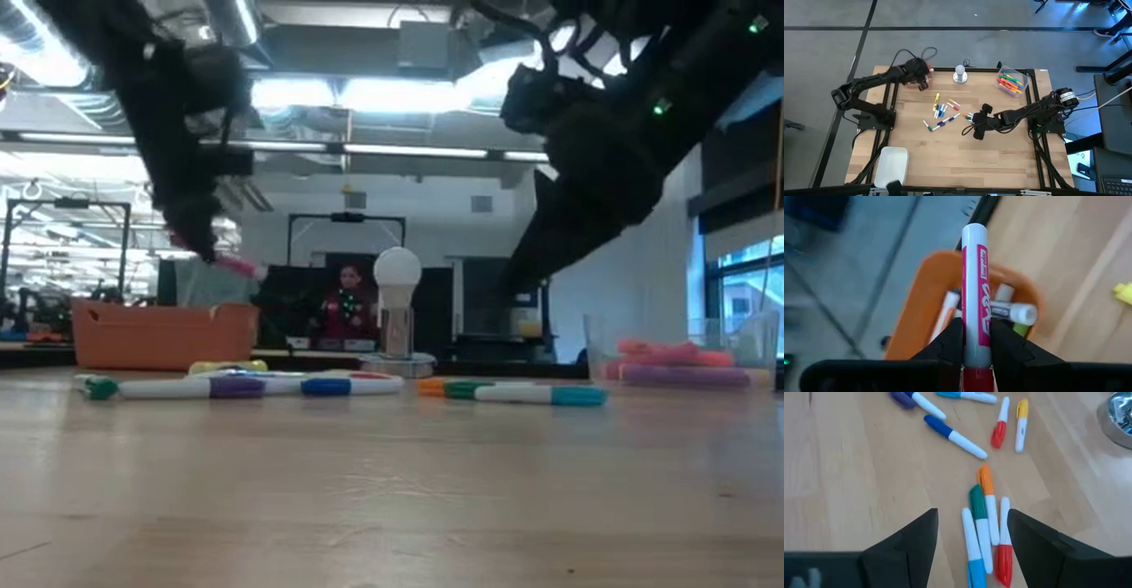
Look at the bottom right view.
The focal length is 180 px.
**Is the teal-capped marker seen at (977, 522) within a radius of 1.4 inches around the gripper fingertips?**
No.

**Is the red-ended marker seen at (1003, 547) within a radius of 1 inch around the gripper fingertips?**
No.

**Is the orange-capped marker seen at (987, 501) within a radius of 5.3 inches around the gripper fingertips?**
Yes.

